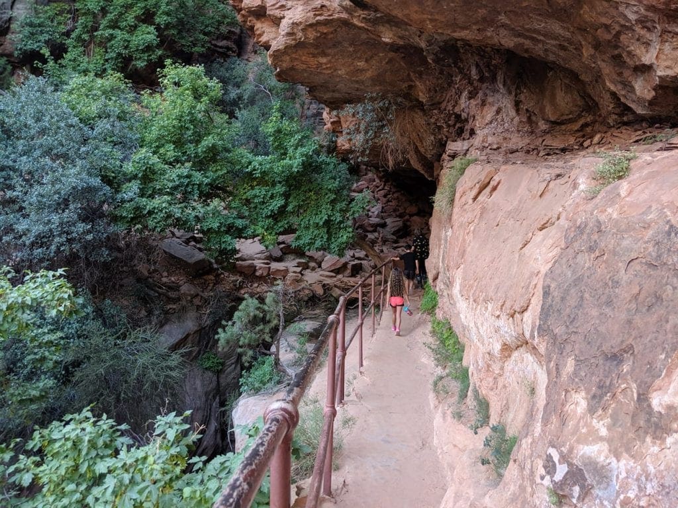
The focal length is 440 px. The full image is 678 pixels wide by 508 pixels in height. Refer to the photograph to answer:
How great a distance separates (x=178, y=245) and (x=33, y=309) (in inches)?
210

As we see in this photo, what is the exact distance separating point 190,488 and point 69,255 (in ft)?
22.3

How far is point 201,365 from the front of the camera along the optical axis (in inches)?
383

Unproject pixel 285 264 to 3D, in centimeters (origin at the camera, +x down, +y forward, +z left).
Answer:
(32, 1342, 166)

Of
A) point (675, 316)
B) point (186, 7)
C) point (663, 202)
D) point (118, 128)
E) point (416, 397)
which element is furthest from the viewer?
point (186, 7)

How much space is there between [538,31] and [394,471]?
14.5 ft

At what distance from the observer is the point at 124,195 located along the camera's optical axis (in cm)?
799

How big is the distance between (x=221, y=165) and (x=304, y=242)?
2.46 m

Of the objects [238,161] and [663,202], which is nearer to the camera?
[663,202]

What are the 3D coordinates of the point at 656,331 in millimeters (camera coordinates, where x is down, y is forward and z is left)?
(304, 1705, -1240)

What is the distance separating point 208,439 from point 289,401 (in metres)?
8.79

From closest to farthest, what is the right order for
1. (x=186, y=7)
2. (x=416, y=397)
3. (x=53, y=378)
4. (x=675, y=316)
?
1. (x=675, y=316)
2. (x=416, y=397)
3. (x=53, y=378)
4. (x=186, y=7)

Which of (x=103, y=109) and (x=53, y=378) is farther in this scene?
(x=103, y=109)

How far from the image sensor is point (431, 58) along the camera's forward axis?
6.83m

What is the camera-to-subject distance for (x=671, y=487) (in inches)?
55.6

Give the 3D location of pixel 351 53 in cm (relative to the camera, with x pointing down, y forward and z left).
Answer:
(-326, 711, -20)

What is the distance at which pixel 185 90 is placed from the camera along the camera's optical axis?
9.78m

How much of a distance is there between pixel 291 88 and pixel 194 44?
173 inches

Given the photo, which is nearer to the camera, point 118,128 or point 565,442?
point 565,442

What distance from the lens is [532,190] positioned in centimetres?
395

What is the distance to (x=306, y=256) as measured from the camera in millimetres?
14062

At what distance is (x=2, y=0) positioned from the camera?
16.1 metres

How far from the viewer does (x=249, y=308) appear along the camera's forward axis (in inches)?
362
